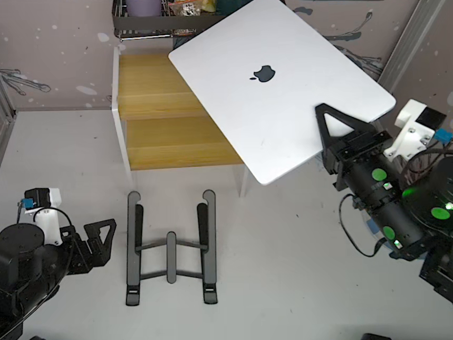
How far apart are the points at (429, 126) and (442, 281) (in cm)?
17.9
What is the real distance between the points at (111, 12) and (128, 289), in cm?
62.4
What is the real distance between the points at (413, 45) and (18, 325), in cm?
116.0
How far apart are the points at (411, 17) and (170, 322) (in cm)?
99.8
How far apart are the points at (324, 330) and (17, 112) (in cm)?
106.7
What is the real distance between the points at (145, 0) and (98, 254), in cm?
53.2
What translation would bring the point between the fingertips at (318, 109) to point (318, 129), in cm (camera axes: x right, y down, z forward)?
-0.7, 2.8, -1.9
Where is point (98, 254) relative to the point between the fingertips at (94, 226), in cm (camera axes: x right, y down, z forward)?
2.6, 2.1, -9.5
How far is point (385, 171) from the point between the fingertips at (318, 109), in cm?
12.5
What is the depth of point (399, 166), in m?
1.141
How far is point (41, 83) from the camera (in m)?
1.211
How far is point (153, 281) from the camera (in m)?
0.867
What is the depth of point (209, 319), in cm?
85.4
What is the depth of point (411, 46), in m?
1.079
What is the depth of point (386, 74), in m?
1.177
